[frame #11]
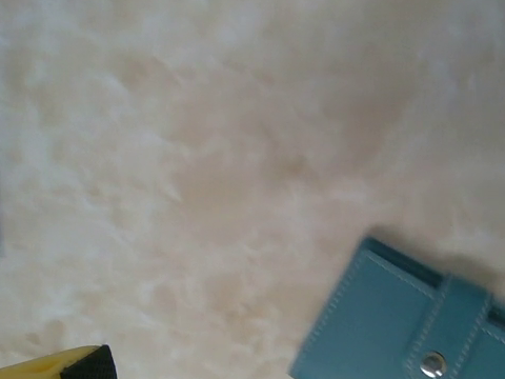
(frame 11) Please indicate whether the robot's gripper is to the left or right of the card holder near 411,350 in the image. Left.
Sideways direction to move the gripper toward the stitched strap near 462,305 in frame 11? Right.
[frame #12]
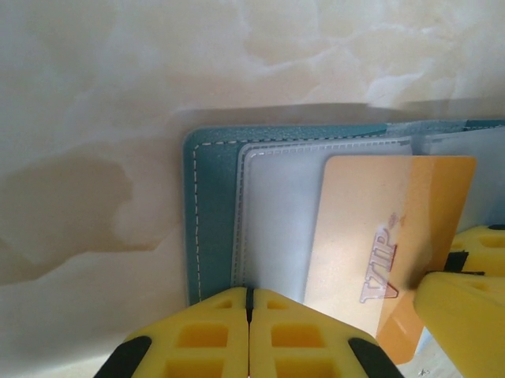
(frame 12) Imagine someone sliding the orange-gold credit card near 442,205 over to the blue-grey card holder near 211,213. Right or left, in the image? Left.
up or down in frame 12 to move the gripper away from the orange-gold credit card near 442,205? Down.
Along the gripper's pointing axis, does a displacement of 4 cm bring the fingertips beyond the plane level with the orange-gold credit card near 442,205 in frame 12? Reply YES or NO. YES.
